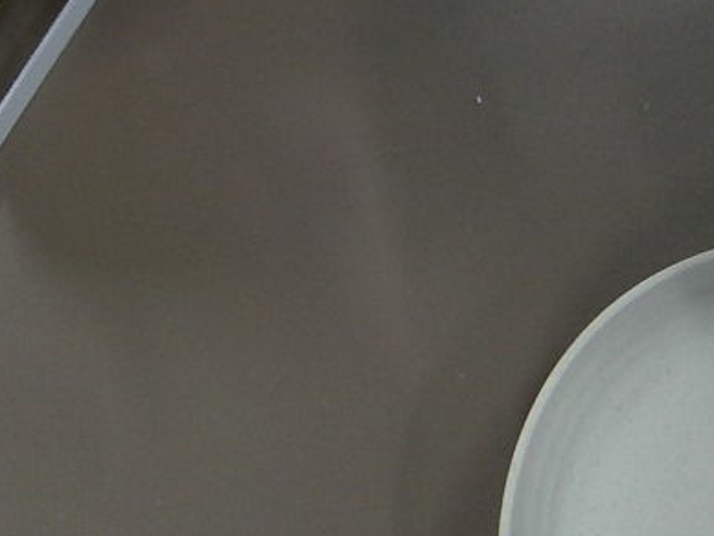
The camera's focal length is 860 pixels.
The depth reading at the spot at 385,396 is 28.3 cm.
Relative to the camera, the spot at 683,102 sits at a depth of 30.6 cm.
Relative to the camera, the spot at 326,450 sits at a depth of 27.9 cm.
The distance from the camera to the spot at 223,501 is 27.4 cm.
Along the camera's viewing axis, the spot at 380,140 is 29.8 cm out.
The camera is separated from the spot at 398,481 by 27.9 cm.
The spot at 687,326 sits 28.4 cm from the camera.
